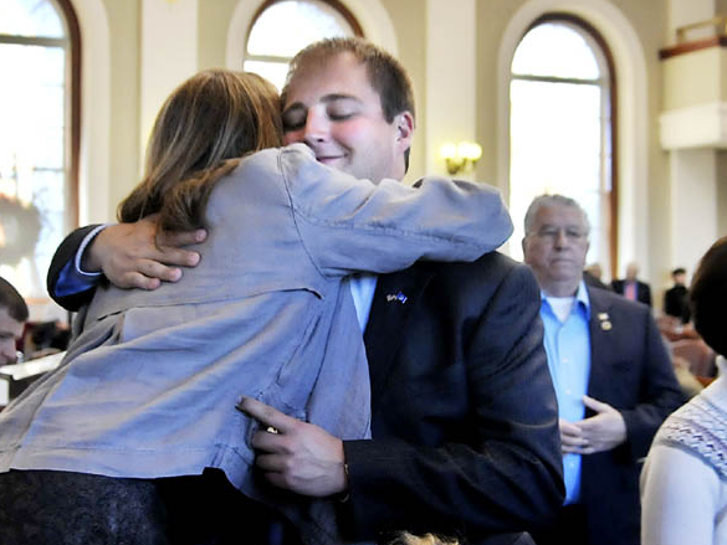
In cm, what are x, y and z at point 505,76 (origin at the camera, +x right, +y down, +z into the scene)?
(162, -225, 1363)

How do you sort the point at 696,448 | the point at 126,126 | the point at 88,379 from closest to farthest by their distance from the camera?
1. the point at 88,379
2. the point at 696,448
3. the point at 126,126

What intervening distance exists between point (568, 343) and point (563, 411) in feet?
0.72

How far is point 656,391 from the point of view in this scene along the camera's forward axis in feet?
11.8

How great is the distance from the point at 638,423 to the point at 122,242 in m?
2.05

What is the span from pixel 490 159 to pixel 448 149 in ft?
2.46

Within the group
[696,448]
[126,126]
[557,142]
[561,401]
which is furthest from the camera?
[557,142]

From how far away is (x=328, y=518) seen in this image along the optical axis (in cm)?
157

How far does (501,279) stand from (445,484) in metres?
0.31

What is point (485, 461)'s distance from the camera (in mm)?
1586

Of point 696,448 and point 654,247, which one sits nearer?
point 696,448

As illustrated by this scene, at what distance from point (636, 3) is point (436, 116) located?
324cm

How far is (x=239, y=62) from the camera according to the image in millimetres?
12323

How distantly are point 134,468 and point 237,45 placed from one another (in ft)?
36.9

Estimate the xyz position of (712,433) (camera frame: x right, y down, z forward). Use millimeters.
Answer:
(646, 299, 2201)

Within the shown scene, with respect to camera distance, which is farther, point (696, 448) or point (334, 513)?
point (696, 448)

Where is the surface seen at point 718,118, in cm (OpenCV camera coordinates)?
(405, -175, 1355)

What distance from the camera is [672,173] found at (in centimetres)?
1451

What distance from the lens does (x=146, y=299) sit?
5.35 feet

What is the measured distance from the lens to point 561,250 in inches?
147

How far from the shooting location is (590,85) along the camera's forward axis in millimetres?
14532

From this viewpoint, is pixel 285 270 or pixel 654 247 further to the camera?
pixel 654 247

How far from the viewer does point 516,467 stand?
1.59 m
